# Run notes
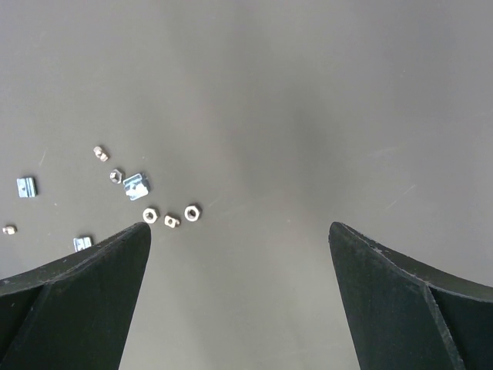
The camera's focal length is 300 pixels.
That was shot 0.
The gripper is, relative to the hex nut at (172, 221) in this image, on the right.
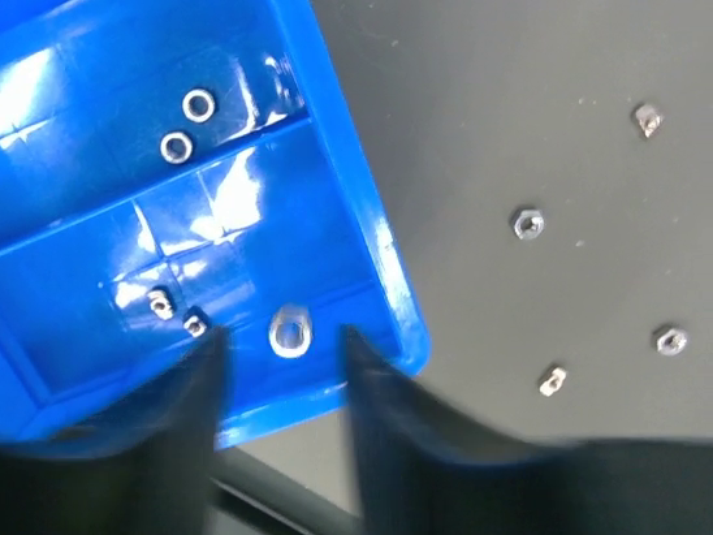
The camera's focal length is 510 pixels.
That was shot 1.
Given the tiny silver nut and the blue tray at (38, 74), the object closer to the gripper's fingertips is the blue tray.
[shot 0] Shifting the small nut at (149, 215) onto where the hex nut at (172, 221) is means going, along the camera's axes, 2.2 cm to the right, 0.5 cm down and 0.6 cm back.
